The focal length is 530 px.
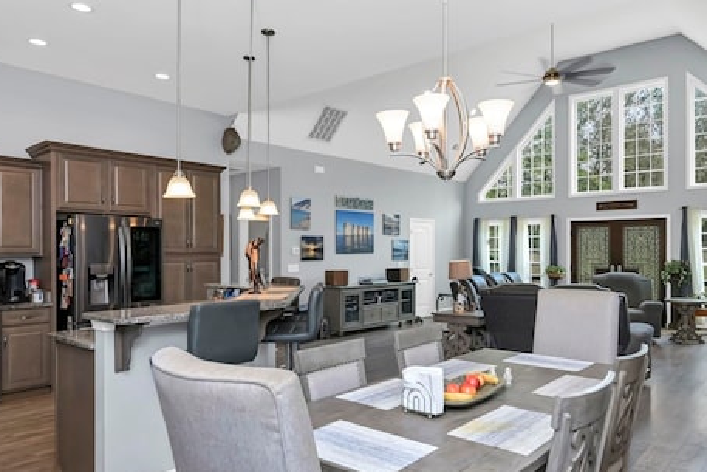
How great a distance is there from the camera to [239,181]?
360 inches

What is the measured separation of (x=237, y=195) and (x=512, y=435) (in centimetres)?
812

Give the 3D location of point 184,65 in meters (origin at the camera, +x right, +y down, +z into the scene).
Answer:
(-1.61, -1.62, 5.23)

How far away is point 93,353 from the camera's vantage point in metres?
2.83

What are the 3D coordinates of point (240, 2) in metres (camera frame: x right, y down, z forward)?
(-0.80, -1.66, 3.92)

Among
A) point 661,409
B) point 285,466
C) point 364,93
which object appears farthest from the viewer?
point 364,93

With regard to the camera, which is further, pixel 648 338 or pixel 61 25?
pixel 648 338

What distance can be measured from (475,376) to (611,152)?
9.30 meters

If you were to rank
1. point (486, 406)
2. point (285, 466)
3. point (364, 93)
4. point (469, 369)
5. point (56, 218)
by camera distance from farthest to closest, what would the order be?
1. point (364, 93)
2. point (56, 218)
3. point (469, 369)
4. point (486, 406)
5. point (285, 466)

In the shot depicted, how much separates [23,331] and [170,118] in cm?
292

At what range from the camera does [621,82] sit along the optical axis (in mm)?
9915

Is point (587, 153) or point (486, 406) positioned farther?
point (587, 153)

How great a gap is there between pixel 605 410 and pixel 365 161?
8.05 meters

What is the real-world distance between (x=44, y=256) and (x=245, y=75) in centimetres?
265

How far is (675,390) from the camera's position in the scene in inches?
194

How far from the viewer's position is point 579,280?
404 inches

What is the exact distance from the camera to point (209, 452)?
4.02 feet

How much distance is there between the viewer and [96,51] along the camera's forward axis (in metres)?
4.90

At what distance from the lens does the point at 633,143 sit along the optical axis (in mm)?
9796

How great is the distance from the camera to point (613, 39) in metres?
9.33

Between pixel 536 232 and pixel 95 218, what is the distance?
8520mm

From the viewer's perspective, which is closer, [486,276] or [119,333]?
[119,333]

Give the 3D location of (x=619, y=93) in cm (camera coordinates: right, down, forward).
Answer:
(505, -268, 997)
